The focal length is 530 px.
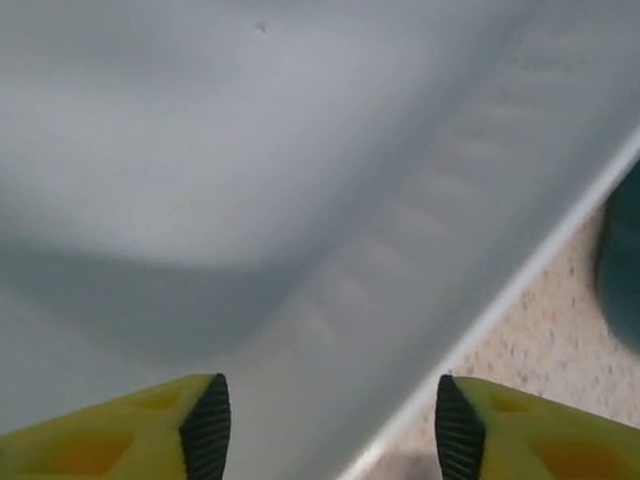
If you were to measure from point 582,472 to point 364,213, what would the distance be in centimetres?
11.9

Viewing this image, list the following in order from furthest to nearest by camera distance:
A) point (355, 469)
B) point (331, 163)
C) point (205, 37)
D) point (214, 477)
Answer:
1. point (331, 163)
2. point (205, 37)
3. point (355, 469)
4. point (214, 477)

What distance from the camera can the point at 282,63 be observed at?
15.9 cm

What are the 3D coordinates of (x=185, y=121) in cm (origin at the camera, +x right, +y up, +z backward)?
(-4.0, 3.5, -15.5)

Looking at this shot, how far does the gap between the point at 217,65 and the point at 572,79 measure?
4.34 inches

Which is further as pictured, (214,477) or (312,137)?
(312,137)

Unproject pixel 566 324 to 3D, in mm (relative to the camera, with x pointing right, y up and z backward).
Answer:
(105, -36, -225)

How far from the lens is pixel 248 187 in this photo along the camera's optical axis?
0.17 metres

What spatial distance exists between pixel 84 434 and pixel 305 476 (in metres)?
0.08

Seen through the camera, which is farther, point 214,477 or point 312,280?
point 312,280

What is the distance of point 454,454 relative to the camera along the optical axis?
3.27 inches

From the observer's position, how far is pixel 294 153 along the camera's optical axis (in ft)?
0.55

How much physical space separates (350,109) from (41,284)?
0.357 ft

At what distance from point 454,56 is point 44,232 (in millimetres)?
141

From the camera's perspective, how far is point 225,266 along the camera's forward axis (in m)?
0.17

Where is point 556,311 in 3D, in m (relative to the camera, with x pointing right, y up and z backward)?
(0.099, -0.030, -0.222)

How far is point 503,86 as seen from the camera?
0.587 feet

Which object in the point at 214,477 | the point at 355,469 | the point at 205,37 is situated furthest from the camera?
the point at 205,37

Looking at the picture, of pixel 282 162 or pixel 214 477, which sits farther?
pixel 282 162

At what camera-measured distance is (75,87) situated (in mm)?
145

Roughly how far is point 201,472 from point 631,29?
6.07 inches

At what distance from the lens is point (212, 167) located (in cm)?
16.2

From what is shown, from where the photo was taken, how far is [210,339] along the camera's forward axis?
0.18 m
